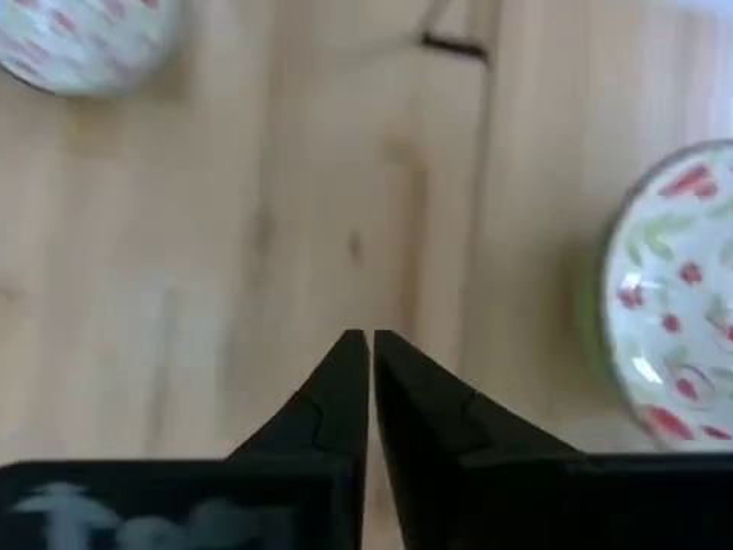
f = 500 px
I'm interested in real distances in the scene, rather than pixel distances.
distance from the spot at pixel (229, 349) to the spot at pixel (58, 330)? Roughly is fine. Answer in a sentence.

The direct distance between the spot at pixel (229, 349) and the spot at pixel (58, 330) works out to 11 centimeters.

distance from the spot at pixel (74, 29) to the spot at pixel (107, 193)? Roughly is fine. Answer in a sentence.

The direct distance between the spot at pixel (74, 29) and the spot at pixel (107, 193) works out to 10 centimeters.

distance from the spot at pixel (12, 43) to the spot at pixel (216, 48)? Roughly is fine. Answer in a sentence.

The direct distance between the spot at pixel (12, 43) and the spot at pixel (216, 48) works out to 13 centimeters.

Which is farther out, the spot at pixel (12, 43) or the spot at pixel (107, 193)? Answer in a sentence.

Measured from the camera, the farther of the spot at pixel (12, 43) and the spot at pixel (107, 193) is the spot at pixel (107, 193).

